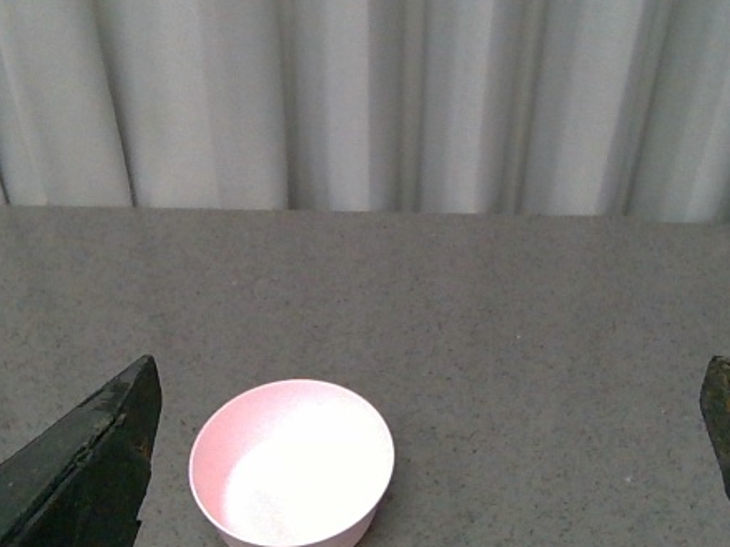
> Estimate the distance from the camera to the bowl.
The bowl appears at a camera distance of 43.8 centimetres.
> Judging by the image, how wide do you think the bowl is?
From the image, the width of the bowl is estimated at 12.3 centimetres.
